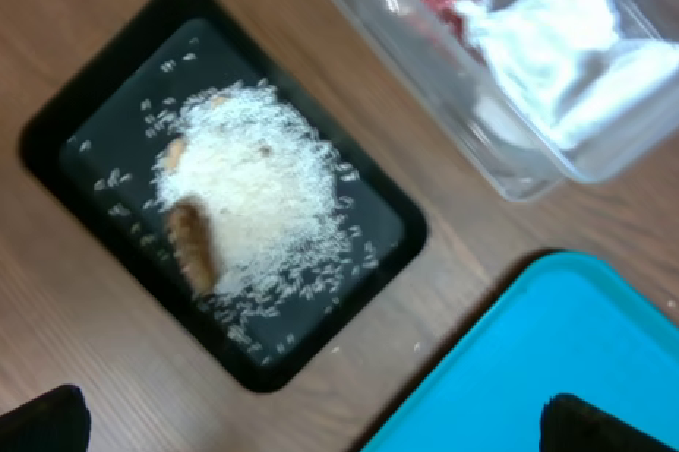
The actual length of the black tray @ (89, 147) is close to 11.3 inches.
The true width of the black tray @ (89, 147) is 7.9 inches.
